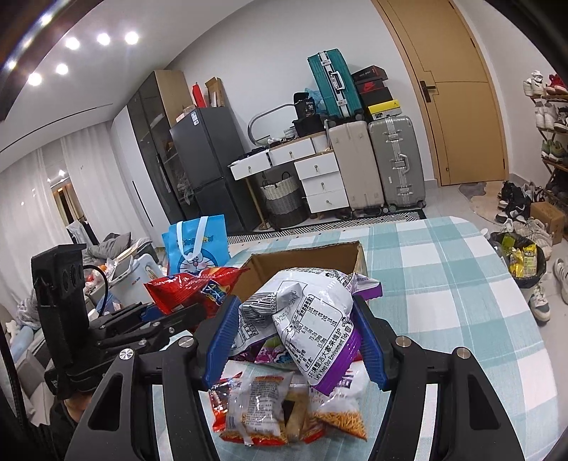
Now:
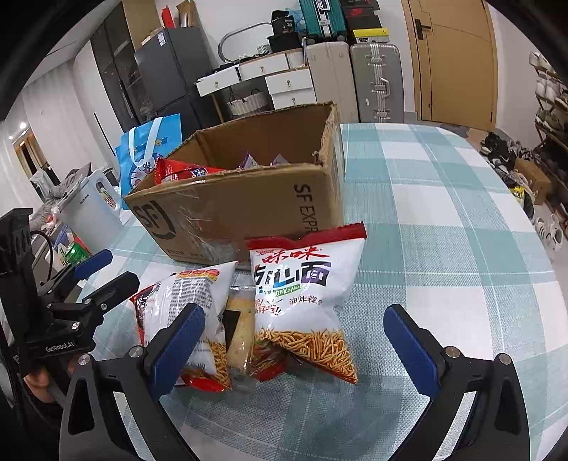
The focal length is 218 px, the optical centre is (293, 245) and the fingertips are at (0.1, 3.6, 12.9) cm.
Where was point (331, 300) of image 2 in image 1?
[353, 396]
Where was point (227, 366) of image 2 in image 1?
[286, 433]
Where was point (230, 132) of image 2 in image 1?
[279, 257]
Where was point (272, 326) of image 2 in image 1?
[318, 410]
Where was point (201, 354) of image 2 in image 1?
[271, 425]
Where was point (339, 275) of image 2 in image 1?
[358, 381]
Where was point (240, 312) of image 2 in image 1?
[295, 401]
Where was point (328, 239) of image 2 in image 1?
[353, 360]
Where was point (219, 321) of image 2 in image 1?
[281, 406]
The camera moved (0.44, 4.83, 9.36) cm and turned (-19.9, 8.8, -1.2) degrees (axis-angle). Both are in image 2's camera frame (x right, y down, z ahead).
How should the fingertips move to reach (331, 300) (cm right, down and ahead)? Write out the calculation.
In image 1: (353, 396)
Lens distortion: too large to triangulate
Estimated depth ≈ 11.4 cm
Right of the camera = (x − centre x) × depth ÷ focal length = (331 − 293) × 11.4 ÷ 218 = 2.0 cm
Down from the camera = (y − centre y) × depth ÷ focal length = (300 − 245) × 11.4 ÷ 218 = 2.9 cm
Offset = (right, down, depth) − fingertips = (2.0, 2.9, 11.4) − (0.1, 3.6, 12.9) = (1.9, -0.7, -1.5) cm
Between the fingers? maybe
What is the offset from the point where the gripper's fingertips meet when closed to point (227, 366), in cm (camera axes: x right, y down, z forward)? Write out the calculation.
In image 1: (286, 433)
Lens distortion: too large to triangulate
Estimated depth ≈ 13.3 cm
Right of the camera ≈ -4.8 cm
Down from the camera ≈ 8.6 cm
Offset = (right, down, depth) − fingertips = (-4.8, 8.6, 13.3) − (0.1, 3.6, 12.9) = (-4.9, 5.0, 0.4) cm
Between the fingers? no
